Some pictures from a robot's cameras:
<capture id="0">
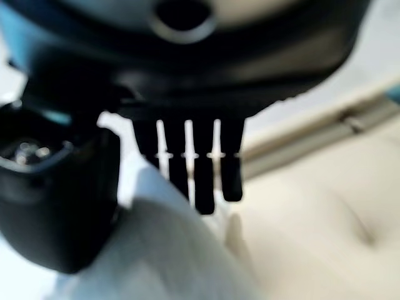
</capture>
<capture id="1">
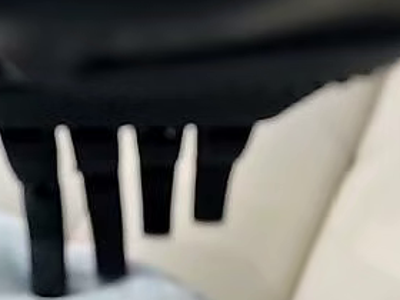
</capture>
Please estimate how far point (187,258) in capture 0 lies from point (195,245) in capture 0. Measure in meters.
0.007 m.
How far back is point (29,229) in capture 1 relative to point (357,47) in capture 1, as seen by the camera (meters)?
0.053 m.
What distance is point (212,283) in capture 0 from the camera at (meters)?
0.094 m.
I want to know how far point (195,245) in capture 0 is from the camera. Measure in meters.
0.097 m.
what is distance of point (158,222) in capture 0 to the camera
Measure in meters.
0.097 m.
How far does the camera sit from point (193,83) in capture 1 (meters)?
0.065 m.
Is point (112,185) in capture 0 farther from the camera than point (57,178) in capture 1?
No.
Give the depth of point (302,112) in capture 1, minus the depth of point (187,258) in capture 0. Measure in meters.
0.302 m.
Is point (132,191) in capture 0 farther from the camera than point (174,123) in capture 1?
Yes.
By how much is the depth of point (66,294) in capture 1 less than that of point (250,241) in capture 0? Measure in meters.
0.094 m.
